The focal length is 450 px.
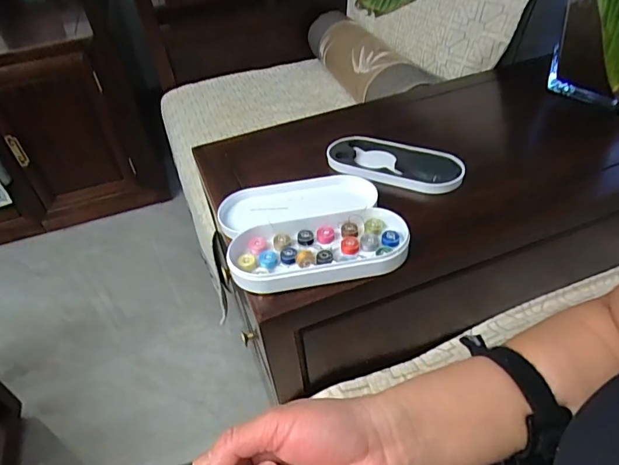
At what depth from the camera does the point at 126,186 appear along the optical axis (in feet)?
4.799

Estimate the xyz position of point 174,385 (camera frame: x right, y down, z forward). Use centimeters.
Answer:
(-30.7, 34.9, 101.9)

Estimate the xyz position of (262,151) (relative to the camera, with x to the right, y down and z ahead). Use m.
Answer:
(-0.070, -0.122, 0.669)

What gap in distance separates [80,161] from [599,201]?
134.1 centimetres

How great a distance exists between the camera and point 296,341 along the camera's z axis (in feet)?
1.553

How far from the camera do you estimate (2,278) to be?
137.8 cm

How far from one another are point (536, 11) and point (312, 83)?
1.795 ft

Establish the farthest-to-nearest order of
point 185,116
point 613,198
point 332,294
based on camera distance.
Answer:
point 185,116, point 613,198, point 332,294

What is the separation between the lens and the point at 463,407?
286 mm

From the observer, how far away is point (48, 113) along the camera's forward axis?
1.239 meters

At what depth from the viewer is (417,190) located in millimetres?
564

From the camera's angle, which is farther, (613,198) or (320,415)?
(613,198)

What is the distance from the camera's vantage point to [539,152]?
0.626 metres

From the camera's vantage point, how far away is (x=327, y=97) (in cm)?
110.6

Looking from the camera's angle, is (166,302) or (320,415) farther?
(166,302)

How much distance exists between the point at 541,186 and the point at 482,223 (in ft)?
0.334

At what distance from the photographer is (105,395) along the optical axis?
103.3 centimetres

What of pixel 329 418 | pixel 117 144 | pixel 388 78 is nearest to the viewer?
pixel 329 418

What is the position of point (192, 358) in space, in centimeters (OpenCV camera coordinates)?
(-27.9, 30.2, 107.5)

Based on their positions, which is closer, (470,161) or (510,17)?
(470,161)

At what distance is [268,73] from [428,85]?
0.571 meters

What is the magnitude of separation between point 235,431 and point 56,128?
1285mm

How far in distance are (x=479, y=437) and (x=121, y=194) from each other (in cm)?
141.5
